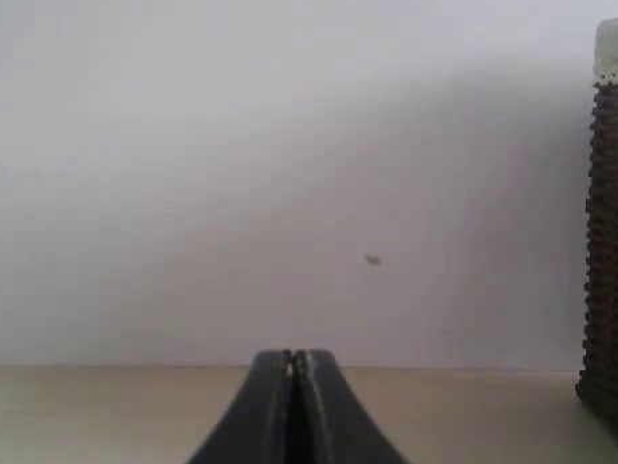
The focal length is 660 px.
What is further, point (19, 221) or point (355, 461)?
point (19, 221)

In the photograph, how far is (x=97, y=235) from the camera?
0.680 metres

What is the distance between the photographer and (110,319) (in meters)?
0.702

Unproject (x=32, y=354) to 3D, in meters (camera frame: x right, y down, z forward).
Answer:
(-0.297, 0.132, 0.706)

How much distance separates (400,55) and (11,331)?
0.495m

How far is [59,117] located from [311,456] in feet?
2.080

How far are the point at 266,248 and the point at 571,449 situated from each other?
0.339m

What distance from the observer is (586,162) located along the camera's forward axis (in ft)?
2.244

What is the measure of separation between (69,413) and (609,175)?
531 mm

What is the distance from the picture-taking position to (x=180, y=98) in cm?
65.1

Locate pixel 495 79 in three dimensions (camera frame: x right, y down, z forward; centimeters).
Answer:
(18.4, -15.1, 66.0)

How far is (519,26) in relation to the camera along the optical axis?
649mm

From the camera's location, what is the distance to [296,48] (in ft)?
2.116

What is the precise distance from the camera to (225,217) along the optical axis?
2.237 ft

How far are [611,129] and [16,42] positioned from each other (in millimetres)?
555

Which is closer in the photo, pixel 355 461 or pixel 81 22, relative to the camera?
pixel 355 461

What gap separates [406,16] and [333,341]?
1.129ft

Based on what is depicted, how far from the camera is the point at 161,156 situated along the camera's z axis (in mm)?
664

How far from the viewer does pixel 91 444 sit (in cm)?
56.4

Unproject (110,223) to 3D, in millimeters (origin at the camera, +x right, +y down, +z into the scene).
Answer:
(-205, -9, 678)

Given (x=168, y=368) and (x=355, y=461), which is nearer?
(x=355, y=461)
